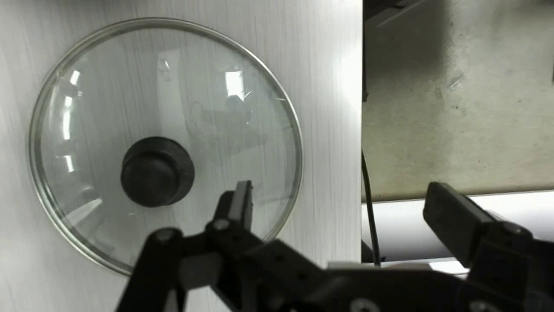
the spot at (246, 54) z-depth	269 millimeters
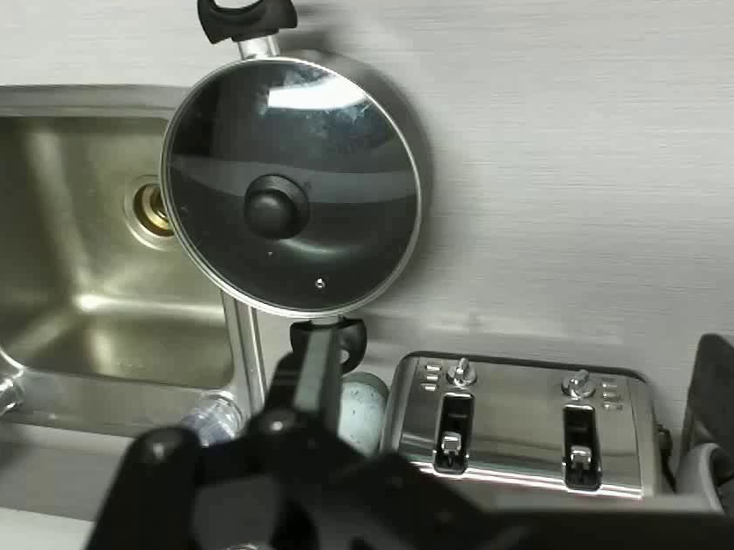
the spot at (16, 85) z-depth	722 millimeters
